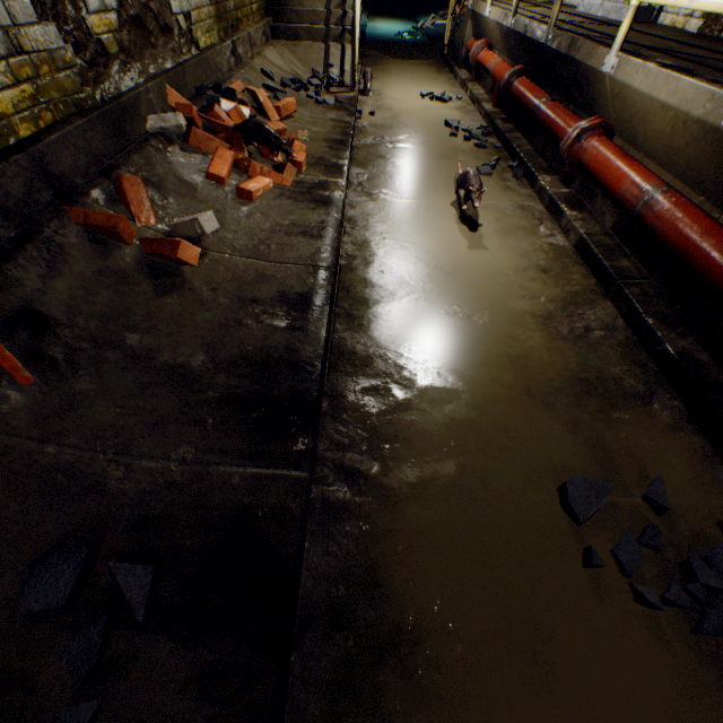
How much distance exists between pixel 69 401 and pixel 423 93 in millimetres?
6215

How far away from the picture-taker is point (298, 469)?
1268 mm

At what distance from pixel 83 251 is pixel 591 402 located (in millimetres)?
2435

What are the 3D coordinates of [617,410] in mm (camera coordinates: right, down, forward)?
(1158, 222, 1637)

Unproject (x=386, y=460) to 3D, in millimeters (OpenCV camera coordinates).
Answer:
(101, 393, 1438)

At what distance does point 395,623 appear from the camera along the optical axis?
42.6 inches

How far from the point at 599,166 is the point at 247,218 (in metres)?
2.38

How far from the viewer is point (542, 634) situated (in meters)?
1.08

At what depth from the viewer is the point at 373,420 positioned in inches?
61.4

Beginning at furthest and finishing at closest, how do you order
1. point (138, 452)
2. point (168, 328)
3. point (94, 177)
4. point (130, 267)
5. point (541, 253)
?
point (541, 253) > point (94, 177) > point (130, 267) > point (168, 328) > point (138, 452)

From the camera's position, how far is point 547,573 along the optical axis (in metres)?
1.18

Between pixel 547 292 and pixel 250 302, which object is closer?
pixel 250 302

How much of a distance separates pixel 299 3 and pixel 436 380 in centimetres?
691

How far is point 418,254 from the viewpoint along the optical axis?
247 centimetres

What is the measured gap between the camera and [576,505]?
130 centimetres

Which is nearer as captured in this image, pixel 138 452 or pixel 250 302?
pixel 138 452

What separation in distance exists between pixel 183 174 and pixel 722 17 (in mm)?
4592

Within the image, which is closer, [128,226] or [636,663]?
[636,663]

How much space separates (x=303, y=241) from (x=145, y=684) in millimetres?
2086

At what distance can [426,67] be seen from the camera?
7.05m

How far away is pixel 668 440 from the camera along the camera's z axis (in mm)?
1541

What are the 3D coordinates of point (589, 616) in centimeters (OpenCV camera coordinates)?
(70, 78, 111)

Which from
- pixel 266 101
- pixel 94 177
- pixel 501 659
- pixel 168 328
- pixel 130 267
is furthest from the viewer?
pixel 266 101
